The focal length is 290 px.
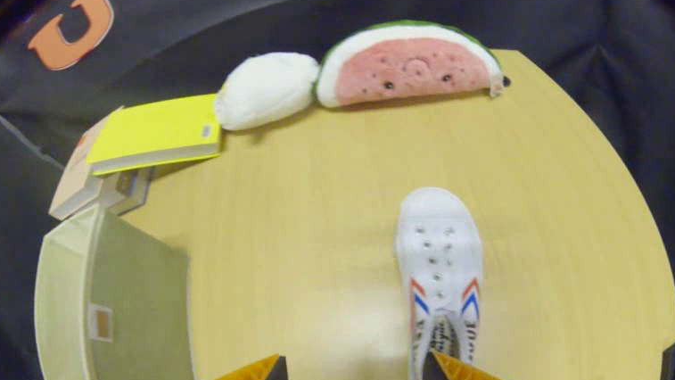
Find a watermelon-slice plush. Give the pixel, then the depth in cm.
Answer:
[409,68], 37.9 cm

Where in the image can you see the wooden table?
[315, 228]

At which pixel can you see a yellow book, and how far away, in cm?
(158, 134), 43.1 cm

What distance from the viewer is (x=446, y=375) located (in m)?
0.10

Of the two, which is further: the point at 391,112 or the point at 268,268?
the point at 391,112

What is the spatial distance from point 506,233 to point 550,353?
158 millimetres

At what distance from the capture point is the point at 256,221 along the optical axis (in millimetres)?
365

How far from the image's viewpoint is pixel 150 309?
0.25 m

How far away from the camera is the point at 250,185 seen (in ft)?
1.34

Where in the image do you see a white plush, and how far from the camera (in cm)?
[265,89], 41.4 cm

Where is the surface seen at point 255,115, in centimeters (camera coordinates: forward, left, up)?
(43.5, 13.1, 14.1)

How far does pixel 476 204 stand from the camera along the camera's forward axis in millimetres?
304

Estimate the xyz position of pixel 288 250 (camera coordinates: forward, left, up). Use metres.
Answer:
(0.327, 0.058, -0.079)

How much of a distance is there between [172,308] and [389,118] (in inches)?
17.07

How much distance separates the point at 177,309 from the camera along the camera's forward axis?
29.5 centimetres

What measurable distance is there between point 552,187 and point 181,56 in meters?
0.77

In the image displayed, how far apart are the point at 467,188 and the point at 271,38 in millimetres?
543

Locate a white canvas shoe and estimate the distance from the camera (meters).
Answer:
[440, 273], 0.233 meters

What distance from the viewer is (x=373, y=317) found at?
0.825ft

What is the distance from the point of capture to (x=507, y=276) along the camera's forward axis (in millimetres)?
240

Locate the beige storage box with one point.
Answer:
[111,318]

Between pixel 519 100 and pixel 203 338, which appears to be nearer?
pixel 203 338
